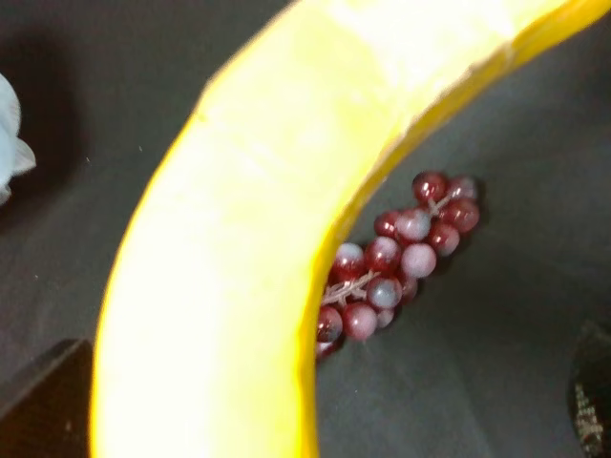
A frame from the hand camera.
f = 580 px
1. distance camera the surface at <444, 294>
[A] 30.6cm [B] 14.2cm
A
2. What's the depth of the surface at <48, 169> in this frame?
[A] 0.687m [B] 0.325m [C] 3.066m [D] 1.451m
B
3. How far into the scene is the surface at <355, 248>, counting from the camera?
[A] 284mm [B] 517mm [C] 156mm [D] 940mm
A
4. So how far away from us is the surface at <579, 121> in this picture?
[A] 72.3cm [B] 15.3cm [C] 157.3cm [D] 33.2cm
D
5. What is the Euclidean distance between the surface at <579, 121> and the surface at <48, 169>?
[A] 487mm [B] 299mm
B
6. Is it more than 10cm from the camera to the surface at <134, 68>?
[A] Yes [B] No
A
